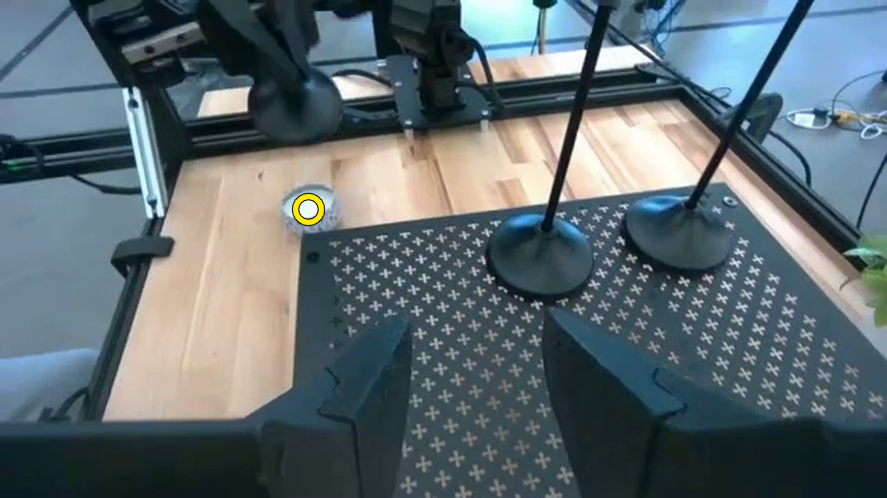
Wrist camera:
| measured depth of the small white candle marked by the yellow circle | 19.4 inches |
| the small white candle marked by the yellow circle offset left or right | left: 6.1 inches |
